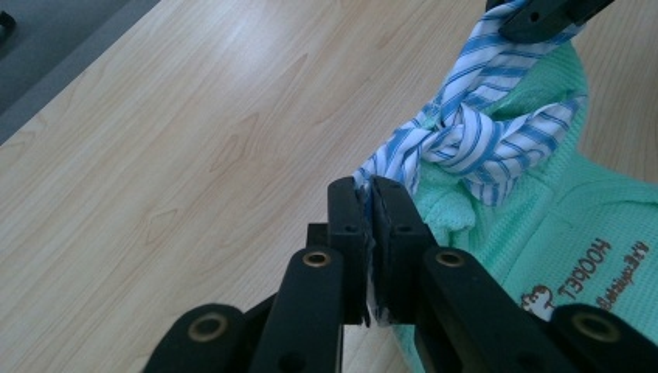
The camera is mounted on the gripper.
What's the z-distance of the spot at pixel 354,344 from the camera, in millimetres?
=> Somewhere near 198 millimetres.
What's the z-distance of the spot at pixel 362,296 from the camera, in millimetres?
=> Somewhere near 77 millimetres.
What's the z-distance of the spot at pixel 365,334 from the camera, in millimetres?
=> Somewhere near 200 millimetres.
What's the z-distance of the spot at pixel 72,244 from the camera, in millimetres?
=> Somewhere near 246 millimetres.
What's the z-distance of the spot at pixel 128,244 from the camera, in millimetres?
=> Somewhere near 241 millimetres.
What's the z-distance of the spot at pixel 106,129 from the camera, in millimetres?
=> Somewhere near 286 millimetres.
